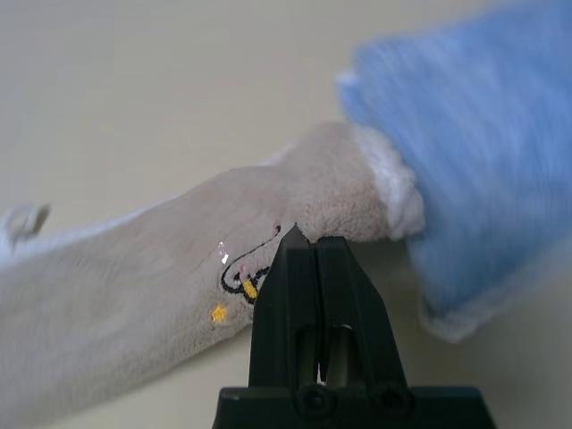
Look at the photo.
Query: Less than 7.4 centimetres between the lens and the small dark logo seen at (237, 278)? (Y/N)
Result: N.
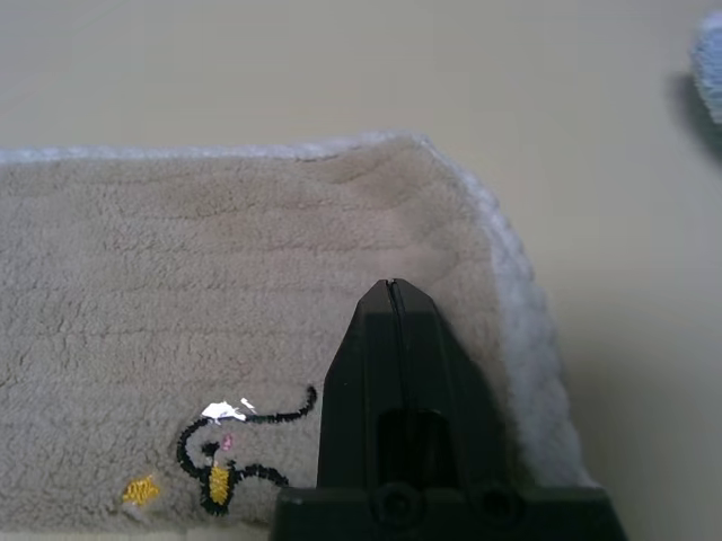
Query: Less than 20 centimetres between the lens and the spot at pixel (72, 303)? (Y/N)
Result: Y.
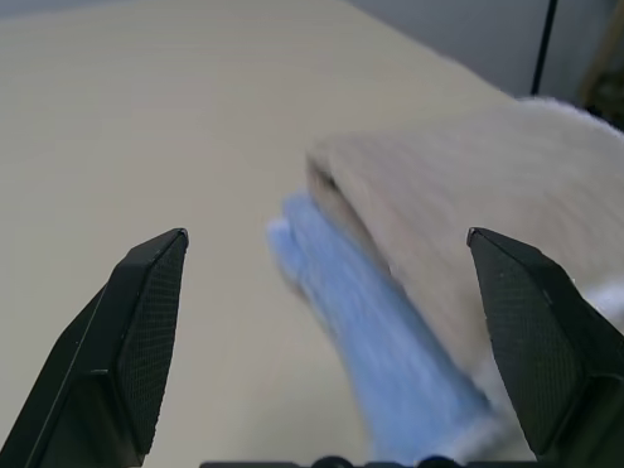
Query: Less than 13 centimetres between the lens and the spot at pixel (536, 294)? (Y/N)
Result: Y.
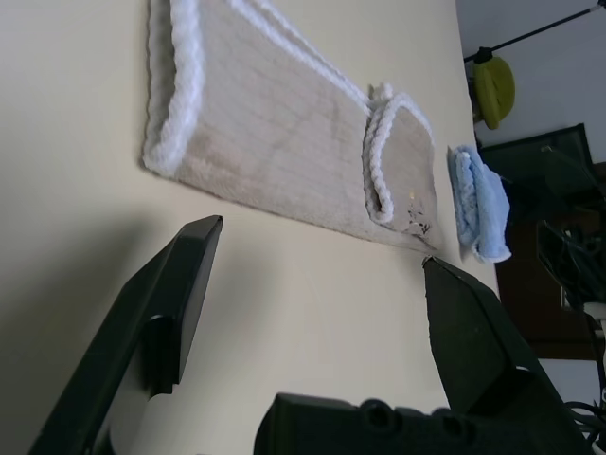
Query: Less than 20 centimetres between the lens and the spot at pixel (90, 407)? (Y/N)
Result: Y.
